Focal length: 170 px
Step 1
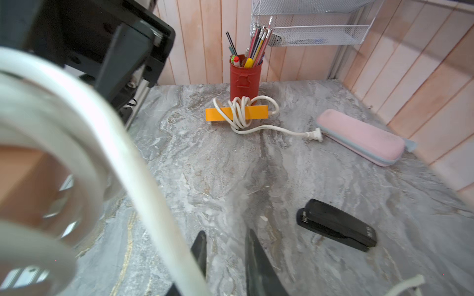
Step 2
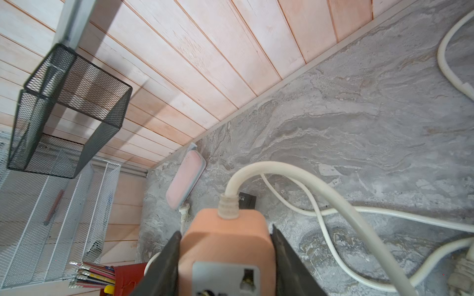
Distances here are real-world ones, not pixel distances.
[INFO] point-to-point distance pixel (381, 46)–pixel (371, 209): 27 centimeters
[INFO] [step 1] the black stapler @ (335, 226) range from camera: 25 centimeters
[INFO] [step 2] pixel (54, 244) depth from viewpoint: 50 centimeters
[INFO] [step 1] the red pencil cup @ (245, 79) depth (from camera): 46 centimeters
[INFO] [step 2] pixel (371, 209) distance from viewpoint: 24 centimeters
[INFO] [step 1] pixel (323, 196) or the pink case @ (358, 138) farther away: the pink case @ (358, 138)
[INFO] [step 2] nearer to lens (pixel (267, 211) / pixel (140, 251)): pixel (267, 211)
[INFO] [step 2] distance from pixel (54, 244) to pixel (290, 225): 68 centimeters
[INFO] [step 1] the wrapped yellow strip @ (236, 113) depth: 40 centimeters
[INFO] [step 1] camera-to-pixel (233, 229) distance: 28 centimeters
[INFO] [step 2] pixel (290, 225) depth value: 30 centimeters
